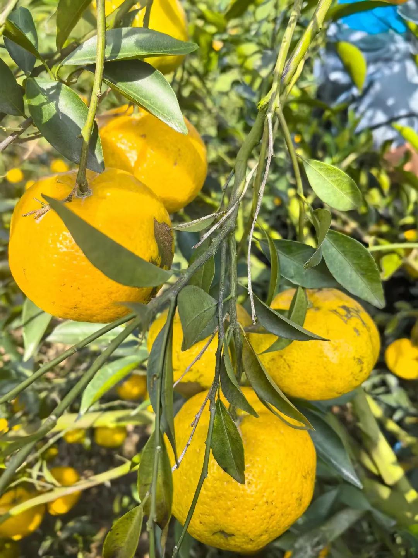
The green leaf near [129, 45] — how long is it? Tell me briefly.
Maybe 6.2 centimeters.

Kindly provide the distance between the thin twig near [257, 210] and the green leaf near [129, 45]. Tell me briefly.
The distance is about 9.5 centimeters.

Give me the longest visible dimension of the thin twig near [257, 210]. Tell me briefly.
Probably 9.0 centimeters.

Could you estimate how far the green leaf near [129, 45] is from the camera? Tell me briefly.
28.9 centimeters or so.

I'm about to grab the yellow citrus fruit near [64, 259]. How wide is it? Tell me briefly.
7.1 centimeters or so.

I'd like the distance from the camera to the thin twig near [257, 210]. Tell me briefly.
Around 28.0 centimeters.

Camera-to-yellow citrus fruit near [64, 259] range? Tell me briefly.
That's 28.0 centimeters.

